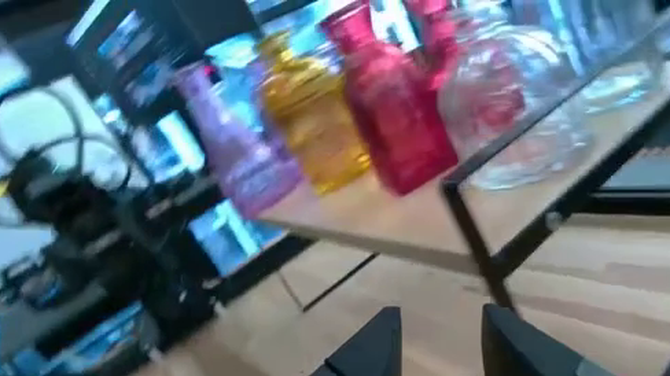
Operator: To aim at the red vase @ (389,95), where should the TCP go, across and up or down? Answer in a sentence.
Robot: Depth aside, aligning with the red vase @ (389,95) needs a move of 17 mm to the left and 48 mm up.
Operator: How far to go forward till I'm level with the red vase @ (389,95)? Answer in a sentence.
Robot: The forward offset of the red vase @ (389,95) from the gripper's fingertips along the gripper's axis is 184 mm.
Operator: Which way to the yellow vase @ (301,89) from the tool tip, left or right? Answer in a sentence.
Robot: Relative to my fingers, the yellow vase @ (301,89) is on my left.
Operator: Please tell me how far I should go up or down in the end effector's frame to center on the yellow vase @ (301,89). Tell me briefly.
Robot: Shift 49 mm up.
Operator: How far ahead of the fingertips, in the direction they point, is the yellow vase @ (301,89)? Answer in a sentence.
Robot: The fingertips would come level with the yellow vase @ (301,89) after a forward move of 284 mm.
